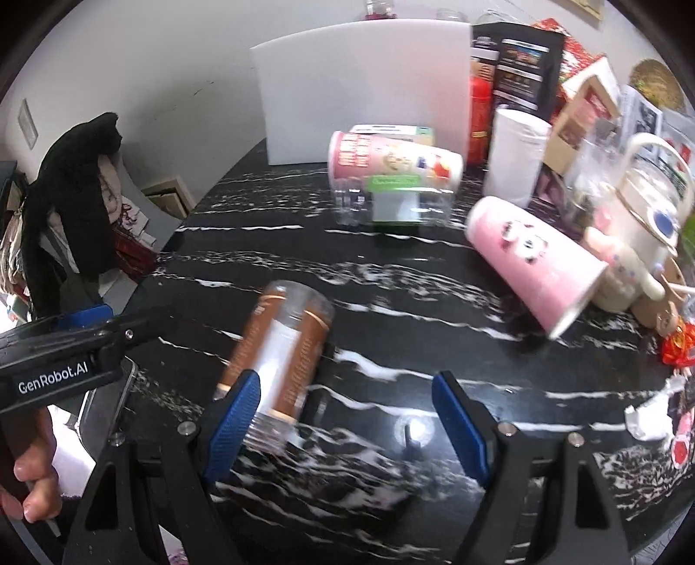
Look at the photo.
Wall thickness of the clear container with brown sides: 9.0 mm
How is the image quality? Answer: Slightly soft, with dark corners
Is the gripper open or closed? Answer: The gripper is open.
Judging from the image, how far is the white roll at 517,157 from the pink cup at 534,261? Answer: 167 mm.
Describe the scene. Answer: A gripper with blue pads reaches over a dark, white-veined table. Pink printed cups and clear containers lie on their sides, with a white panel at the back and a cluster of assorted items on the right. Dark clothing hangs over something on the left.
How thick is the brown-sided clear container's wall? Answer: Its wall is 9.0 mm thick.
